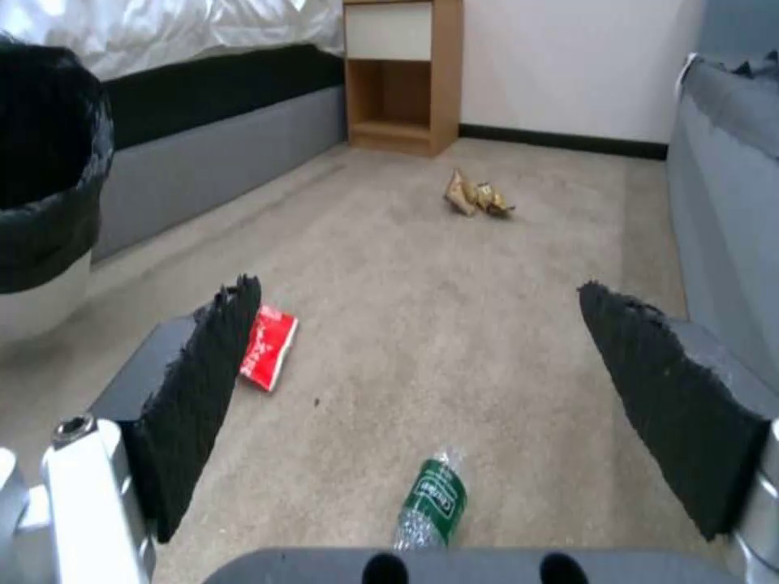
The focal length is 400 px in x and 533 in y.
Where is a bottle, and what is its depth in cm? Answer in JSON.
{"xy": [434, 505], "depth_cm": 41.9}
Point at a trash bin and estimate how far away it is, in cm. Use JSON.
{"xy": [55, 108], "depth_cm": 58.4}
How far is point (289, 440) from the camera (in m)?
0.567
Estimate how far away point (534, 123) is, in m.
1.686
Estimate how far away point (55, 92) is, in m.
0.579
